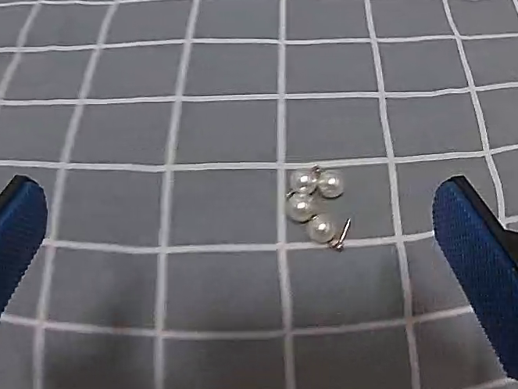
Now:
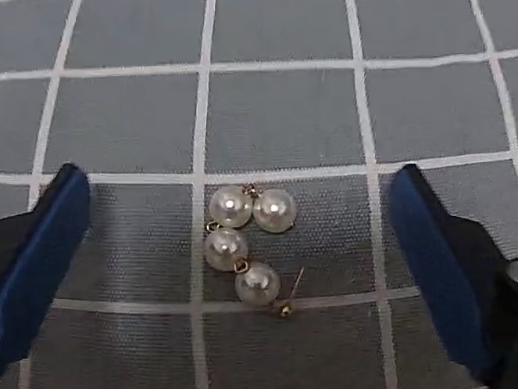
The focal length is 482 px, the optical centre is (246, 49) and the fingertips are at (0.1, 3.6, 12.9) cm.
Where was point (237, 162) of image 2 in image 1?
[306, 155]
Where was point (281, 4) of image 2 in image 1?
[330, 53]
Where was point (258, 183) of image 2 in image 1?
[320, 167]
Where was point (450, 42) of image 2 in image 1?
[444, 81]
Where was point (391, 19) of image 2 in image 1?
[403, 65]
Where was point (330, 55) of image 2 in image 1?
[364, 90]
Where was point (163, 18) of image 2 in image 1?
[250, 65]
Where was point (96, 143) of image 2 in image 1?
[210, 143]
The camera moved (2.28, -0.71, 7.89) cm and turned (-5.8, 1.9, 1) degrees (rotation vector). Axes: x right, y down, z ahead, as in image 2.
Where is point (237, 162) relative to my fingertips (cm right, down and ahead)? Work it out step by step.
Match in image 1: (306, 155)
Lens distortion: small
Without the rotation = (306, 155) rotated by (5.8, -1.9, -1) degrees = (290, 104)
Disparity in y = 104 - 162 = -58 px
Pixels from centre = 104 - 49 = 55 px
Depth = (focal length * move down - pixels from centre * move ahead) / disparity = (482 * (-0.71) - 55 * 7.89) / (-58) = (-342.22 - 433.95) / (-58) = -776.17 / (-58) = 13.4 cm
Right of the camera = (x - centre x) * depth / focal length = (237 - 246) * 13.4 / 482 = -0.3 cm
Down from the camera = (y - centre y) * depth / focal length = (162 - 49) * 13.4 / 482 = 3.1 cm
Offset = (right, down, depth) - fingertips = (-0.3, 3.1, 13.4) - (0.1, 3.6, 12.9) = (-0.4, -0.5, 0.5) cm
Between the fingers? maybe
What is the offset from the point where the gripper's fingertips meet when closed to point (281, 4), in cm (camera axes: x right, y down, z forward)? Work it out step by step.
Match in image 1: (330, 53)
Lens distortion: small
Without the rotation = (330, 53) rotated by (5.8, -1.9, -1) degrees = (314, 3)
Disparity in x = 314 - 281 = 33 px
Pixels from centre = 314 - 246 = 68 px
Depth = (focal length * move right - pixels from centre * move ahead) / disparity = (482 * 2.28 - 68 * 7.89) / 33 = (1098.96 - 536.52) / 33 = 562.44 / 33 = 17.0 cm
Right of the camera = (x - centre x) * depth / focal length = (281 - 246) * 17.0 / 482 = 1.2 cm
Down from the camera = (y - centre y) * depth / focal length = (4 - 49) * 17.0 / 482 = -1.6 cm
Offset = (right, down, depth) - fingertips = (1.2, -1.6, 17.0) - (0.1, 3.6, 12.9) = (1.1, -5.2, 4.1) cm
Between the fingers? no
